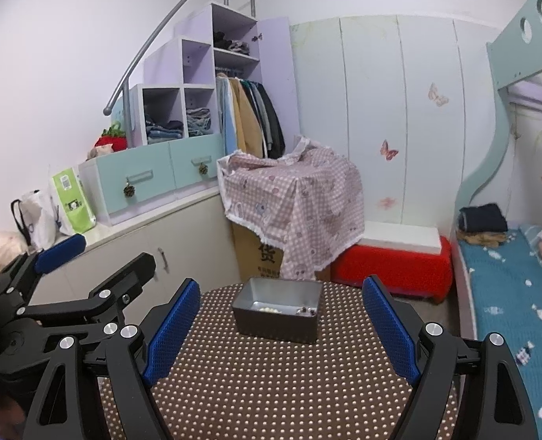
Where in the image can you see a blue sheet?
(519,311)

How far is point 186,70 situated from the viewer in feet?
4.185

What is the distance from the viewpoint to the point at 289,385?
291 millimetres

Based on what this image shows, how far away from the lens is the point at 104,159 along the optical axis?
0.785 meters

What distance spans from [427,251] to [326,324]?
43.92 inches

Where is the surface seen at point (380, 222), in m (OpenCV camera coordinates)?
(0.760, 0.021, 1.562)

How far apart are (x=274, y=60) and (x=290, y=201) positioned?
3.848ft

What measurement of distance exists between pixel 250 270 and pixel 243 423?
3.758 feet

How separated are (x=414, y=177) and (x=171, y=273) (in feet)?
4.978

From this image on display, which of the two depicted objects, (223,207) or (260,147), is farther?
(260,147)

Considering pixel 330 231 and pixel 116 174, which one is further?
pixel 330 231

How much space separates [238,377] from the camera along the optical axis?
31.2cm

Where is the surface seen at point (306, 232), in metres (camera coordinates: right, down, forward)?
(0.152, 0.055, 1.030)

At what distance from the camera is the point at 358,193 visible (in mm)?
1448

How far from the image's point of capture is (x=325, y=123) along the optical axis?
5.110 ft

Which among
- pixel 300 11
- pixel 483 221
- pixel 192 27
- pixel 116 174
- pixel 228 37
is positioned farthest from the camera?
pixel 228 37

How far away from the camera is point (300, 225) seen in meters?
1.011

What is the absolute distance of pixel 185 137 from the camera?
113.2cm
